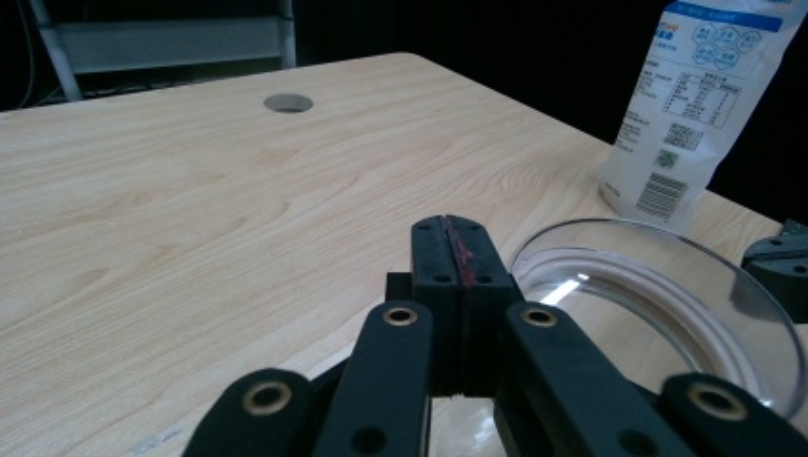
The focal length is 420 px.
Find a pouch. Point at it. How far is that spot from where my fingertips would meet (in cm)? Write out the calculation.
Where the fingertips would meet: pixel (439, 256), depth: about 11.4 cm
Pouch: pixel (700, 105), depth: about 28.1 cm
Forward = object depth - fingertip depth = 28.1 - 11.4 = 16.7 cm
Right of the fingertips: about 19.3 cm
Down from the fingertips: about -9.2 cm
Total distance = sqrt(forward^2 + right^2 + down^2) = sqrt(16.7^2 + 19.3^2 + (-9.2)^2) = 27.1 cm
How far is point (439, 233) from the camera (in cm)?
11.0
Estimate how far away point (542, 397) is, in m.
0.056
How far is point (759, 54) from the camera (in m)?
0.254
